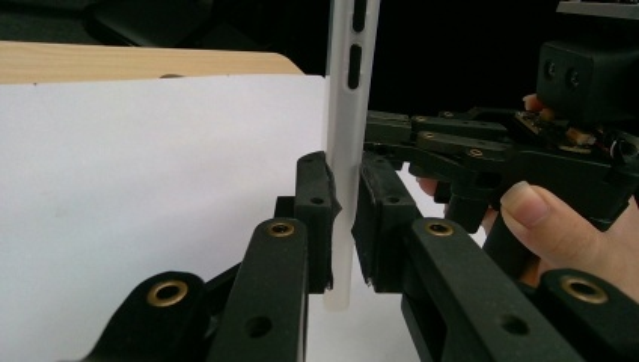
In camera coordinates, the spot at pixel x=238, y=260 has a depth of 25.8 centimetres.
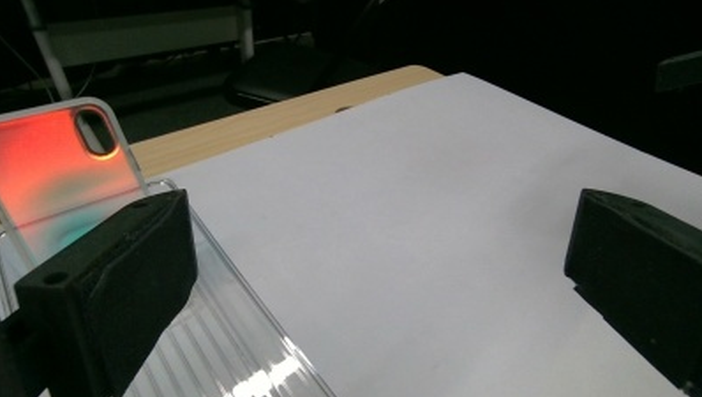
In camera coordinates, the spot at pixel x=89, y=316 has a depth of 6.0 centimetres.
